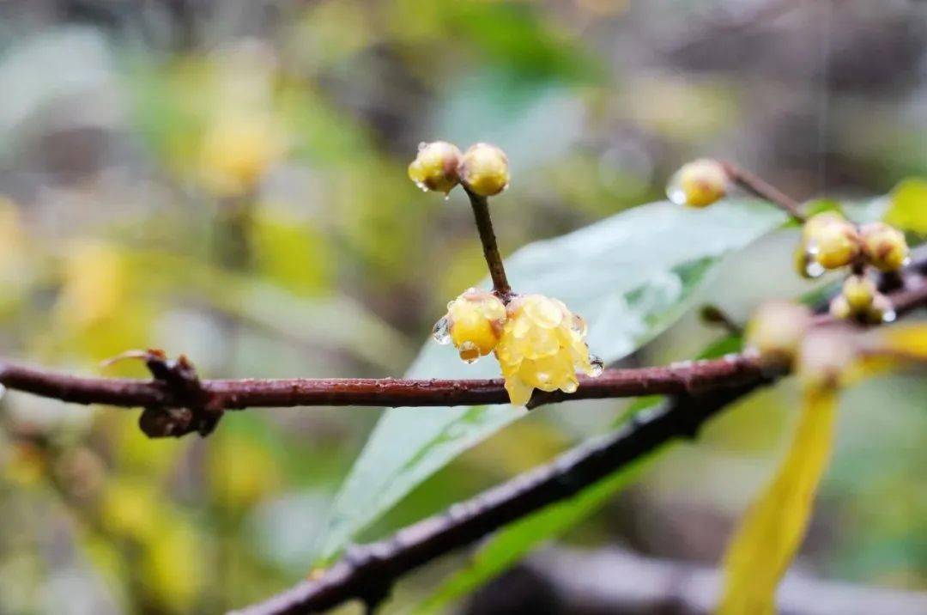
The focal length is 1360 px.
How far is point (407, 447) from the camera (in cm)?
20.4
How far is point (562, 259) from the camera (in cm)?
24.9
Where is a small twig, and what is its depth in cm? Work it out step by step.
Pixel: (489, 245)
Edges: (464, 185), (506, 301)
Span in pixels = sqrt((506 - 464)**2 + (301 - 185)**2) = 123 px
True span ~ 1.6 cm
Distance = focal length * true span / span in pixels = 1360 * 1.6 / 123 = 17.7 cm
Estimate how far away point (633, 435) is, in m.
0.240
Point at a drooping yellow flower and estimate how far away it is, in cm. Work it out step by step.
Pixel: (542, 348)
Edges: (536, 295), (548, 391)
Span in pixels = sqrt((548 - 536)**2 + (391 - 295)**2) = 97 px
True span ~ 1.2 cm
Distance = focal length * true span / span in pixels = 1360 * 1.2 / 97 = 16.8 cm
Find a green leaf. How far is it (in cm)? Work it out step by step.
Pixel: (599, 290)
Edges: (321, 546), (751, 201)
Span in pixels = sqrt((751 - 321)**2 + (546 - 201)**2) = 551 px
True span ~ 9.4 cm
Distance = focal length * true span / span in pixels = 1360 * 9.4 / 551 = 23.2 cm
